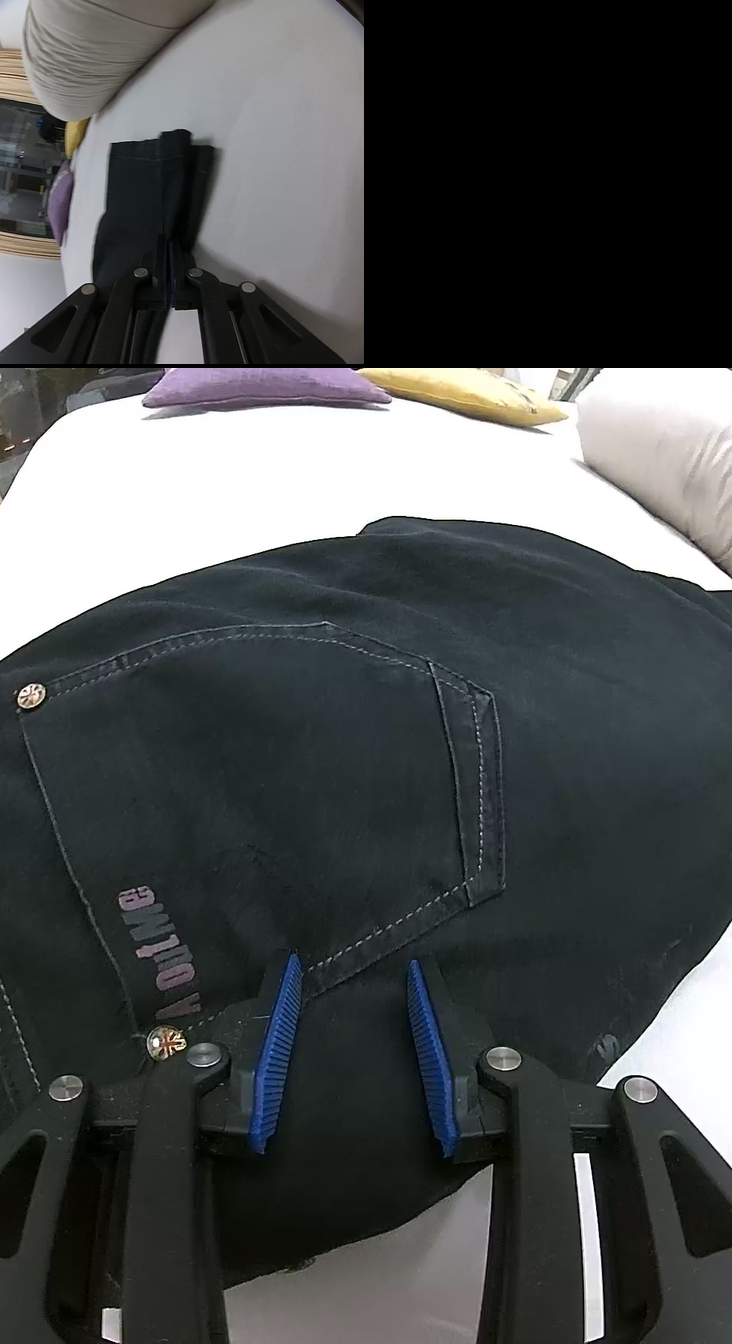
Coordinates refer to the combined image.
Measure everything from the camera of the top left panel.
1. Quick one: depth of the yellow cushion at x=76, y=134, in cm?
Looks like 80.3 centimetres.
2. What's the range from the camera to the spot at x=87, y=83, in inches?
Depth: 12.4 inches.
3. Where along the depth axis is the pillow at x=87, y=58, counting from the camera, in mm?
The camera is 228 millimetres from the pillow at x=87, y=58.
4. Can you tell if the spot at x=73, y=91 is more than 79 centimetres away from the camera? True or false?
false
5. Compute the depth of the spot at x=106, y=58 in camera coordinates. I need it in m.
The camera is 0.249 metres from the spot at x=106, y=58.
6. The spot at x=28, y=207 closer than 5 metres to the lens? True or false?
true
